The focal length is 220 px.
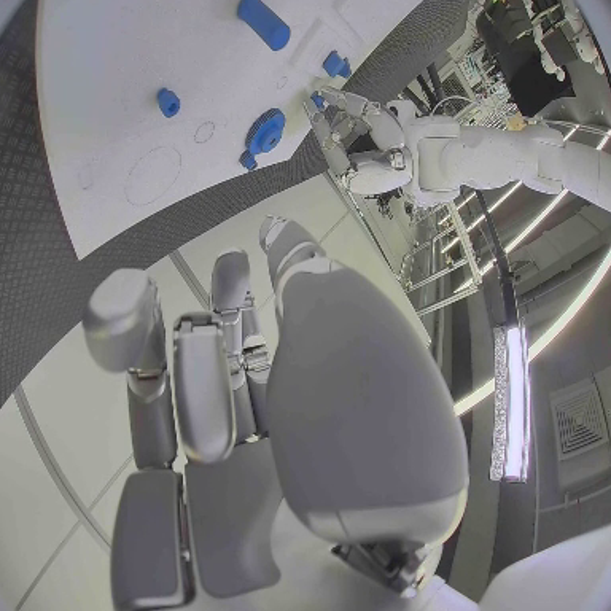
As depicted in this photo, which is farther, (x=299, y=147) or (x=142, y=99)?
(x=299, y=147)

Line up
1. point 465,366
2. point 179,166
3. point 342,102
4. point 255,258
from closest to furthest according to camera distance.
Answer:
1. point 179,166
2. point 342,102
3. point 255,258
4. point 465,366

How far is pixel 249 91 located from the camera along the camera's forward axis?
17.5 centimetres

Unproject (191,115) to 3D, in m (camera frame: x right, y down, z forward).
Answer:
(-0.101, -0.139, 0.148)

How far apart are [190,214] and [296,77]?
0.224m

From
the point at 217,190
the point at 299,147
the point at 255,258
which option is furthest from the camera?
the point at 255,258

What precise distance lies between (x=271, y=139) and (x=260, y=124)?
2.9 centimetres

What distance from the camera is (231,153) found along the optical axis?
0.822ft

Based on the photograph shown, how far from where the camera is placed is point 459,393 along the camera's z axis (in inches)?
76.06

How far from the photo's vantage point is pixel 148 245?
0.261 metres

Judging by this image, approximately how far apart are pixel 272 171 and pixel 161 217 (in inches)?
9.90

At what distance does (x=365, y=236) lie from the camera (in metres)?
1.180

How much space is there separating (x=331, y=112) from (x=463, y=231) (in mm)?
1101

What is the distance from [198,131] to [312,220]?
3.003ft

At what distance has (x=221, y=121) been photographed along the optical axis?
0.186 m

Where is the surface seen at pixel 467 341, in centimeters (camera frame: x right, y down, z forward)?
(202.1, 35.0, 223.2)

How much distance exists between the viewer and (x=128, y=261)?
237 millimetres

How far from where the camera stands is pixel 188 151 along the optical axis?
0.185 m

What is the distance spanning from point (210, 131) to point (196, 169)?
5.0 centimetres

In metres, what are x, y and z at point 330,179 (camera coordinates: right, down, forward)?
(0.145, -0.578, 1.140)

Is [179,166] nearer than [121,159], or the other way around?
[121,159]

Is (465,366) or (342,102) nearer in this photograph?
(342,102)

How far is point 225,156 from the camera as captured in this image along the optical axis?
24.6cm
